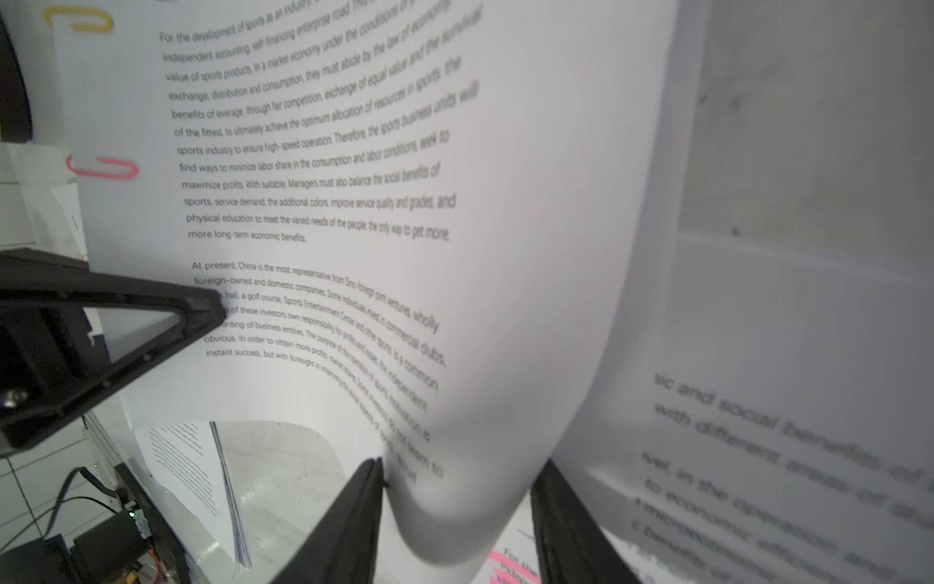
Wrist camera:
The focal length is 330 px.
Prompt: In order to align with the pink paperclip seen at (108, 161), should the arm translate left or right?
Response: Left, I think.

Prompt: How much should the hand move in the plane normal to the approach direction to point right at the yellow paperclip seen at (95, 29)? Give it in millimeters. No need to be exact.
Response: The alignment correction needed for the yellow paperclip seen at (95, 29) in gripper coordinates is 140 millimetres left and 116 millimetres up.

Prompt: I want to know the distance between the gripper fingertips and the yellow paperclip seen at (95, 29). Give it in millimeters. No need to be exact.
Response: About 203 millimetres from the yellow paperclip seen at (95, 29).

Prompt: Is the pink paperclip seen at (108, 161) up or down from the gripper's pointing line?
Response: In the end effector's frame, the vertical direction toward the pink paperclip seen at (108, 161) is up.

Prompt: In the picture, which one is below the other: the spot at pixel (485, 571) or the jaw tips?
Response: The spot at pixel (485, 571) appears below the jaw tips in the picture.

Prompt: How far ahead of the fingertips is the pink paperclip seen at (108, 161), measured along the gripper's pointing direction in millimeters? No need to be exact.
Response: 79 millimetres ahead.

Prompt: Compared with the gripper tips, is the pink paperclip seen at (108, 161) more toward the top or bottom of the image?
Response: The pink paperclip seen at (108, 161) is nearer the top of the image than the gripper tips.

